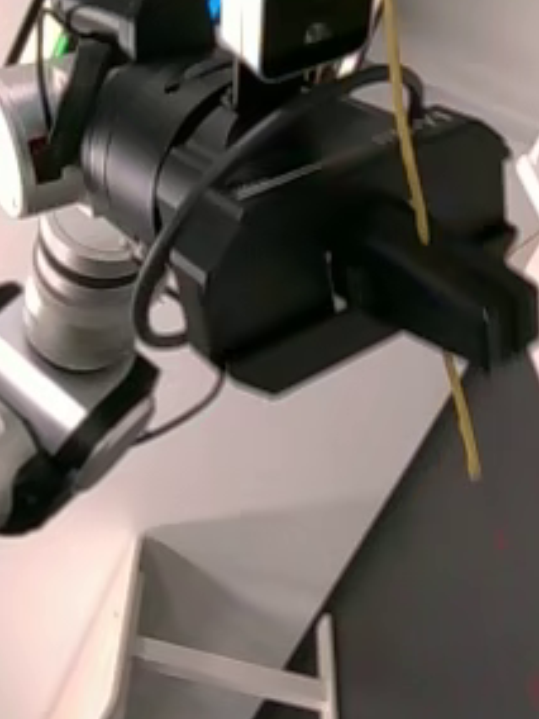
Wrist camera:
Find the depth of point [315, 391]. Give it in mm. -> 2965
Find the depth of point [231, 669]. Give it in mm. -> 3214
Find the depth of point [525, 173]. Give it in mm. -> 852
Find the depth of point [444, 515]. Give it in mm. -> 2837
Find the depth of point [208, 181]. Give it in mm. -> 297
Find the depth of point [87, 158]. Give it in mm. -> 398
